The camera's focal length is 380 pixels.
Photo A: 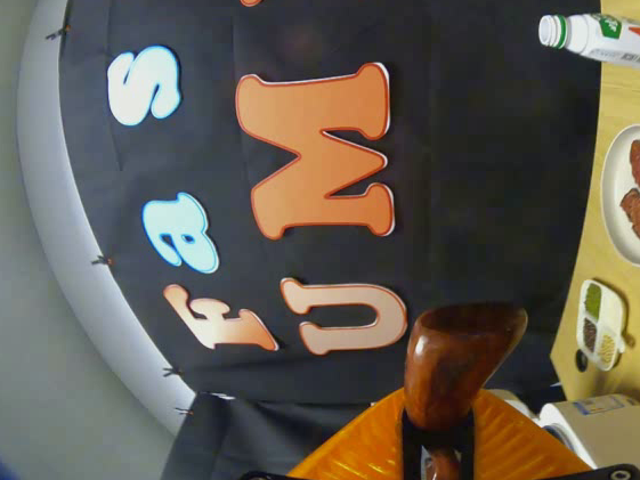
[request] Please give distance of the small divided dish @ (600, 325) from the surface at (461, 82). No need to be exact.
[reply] Around 557 mm.
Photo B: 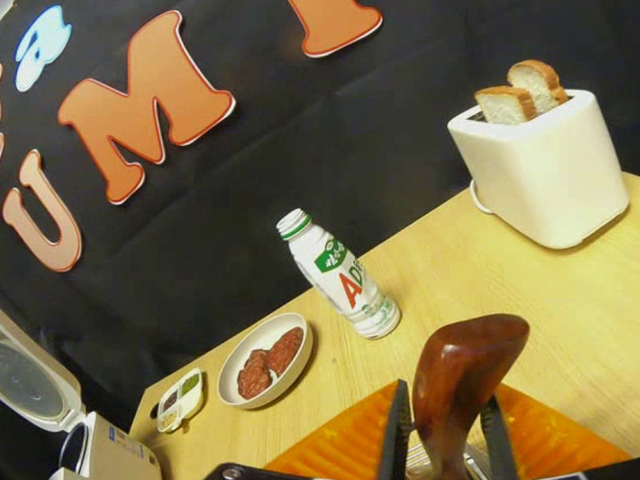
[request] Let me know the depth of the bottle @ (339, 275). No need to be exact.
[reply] Around 393 mm.
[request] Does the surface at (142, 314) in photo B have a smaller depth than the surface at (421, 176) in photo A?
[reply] No.
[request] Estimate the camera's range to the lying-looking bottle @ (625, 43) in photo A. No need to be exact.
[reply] Around 199 mm.
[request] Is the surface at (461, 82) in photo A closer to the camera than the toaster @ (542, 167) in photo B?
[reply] No.
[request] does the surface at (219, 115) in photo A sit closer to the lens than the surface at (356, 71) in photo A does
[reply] No.
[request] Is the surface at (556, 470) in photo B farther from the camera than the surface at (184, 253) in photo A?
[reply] No.
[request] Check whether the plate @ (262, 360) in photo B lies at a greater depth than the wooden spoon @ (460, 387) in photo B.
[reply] Yes.
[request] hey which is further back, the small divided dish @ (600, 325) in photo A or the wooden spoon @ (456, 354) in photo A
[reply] The small divided dish.
